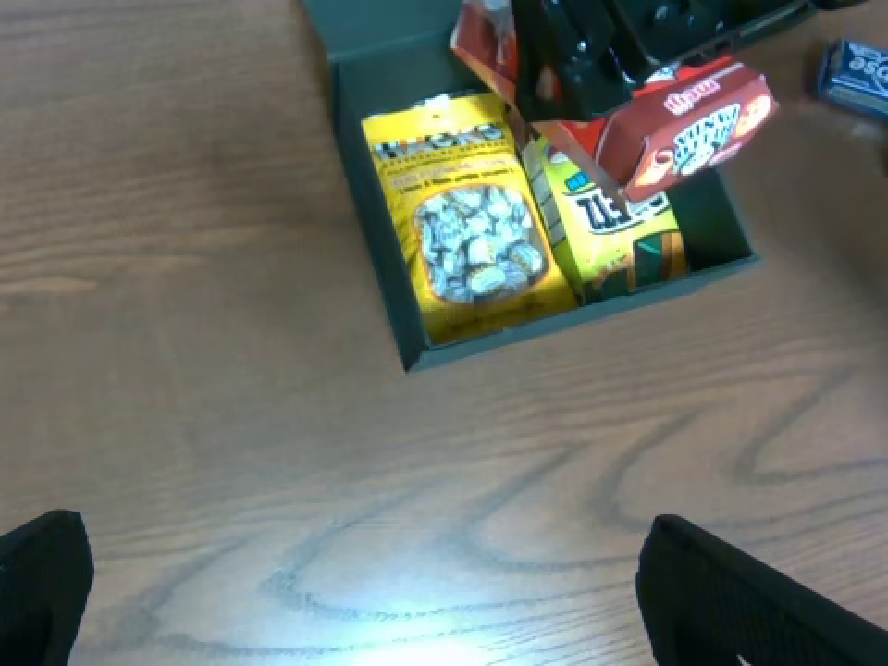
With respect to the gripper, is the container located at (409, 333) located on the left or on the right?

right

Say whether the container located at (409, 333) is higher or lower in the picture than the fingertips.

higher

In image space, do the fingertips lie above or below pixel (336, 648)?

above

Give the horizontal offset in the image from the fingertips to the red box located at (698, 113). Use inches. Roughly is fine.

right: 6

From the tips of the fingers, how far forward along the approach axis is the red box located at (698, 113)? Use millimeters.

191

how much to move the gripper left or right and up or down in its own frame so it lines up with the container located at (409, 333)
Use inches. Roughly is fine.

right: 1; down: 3

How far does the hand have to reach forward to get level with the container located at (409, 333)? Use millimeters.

237

